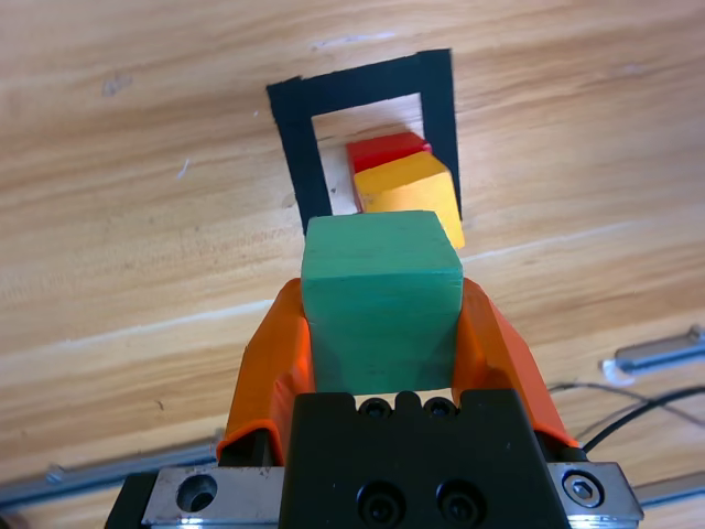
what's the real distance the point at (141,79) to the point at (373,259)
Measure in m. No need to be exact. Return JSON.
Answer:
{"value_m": 0.19}
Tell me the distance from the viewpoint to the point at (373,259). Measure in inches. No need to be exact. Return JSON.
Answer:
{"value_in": 4}
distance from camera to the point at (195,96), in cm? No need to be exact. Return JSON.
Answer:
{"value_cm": 23}
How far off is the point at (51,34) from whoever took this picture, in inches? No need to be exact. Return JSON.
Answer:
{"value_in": 8}
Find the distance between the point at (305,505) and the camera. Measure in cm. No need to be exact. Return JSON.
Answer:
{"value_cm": 6}
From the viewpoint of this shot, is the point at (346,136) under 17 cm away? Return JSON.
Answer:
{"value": false}
